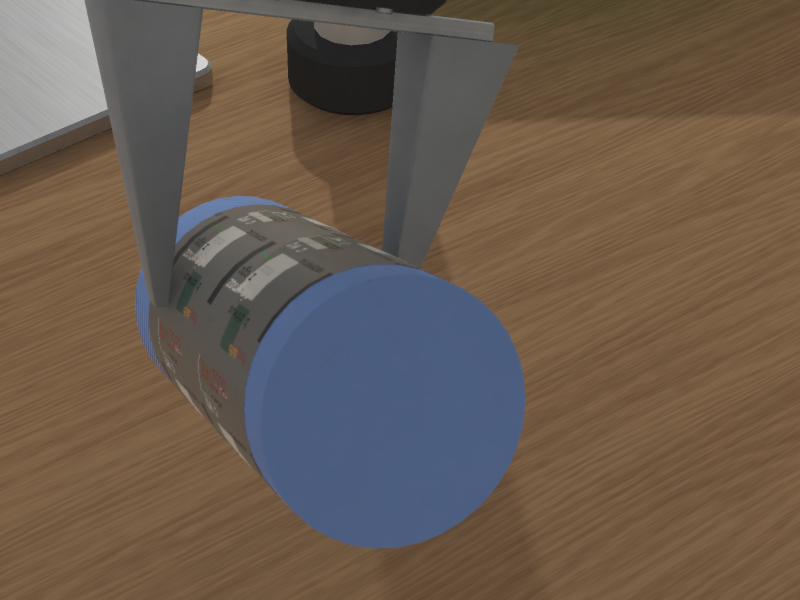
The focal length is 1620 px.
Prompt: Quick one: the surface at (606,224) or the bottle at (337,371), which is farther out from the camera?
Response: surface at (606,224)

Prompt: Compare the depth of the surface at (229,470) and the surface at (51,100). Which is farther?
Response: surface at (51,100)

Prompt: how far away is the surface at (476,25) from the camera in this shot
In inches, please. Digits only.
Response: 19.7

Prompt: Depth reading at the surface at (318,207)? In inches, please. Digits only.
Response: 30.1

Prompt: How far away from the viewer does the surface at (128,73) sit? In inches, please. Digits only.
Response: 18.0

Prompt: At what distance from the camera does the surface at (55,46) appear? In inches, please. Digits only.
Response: 33.4

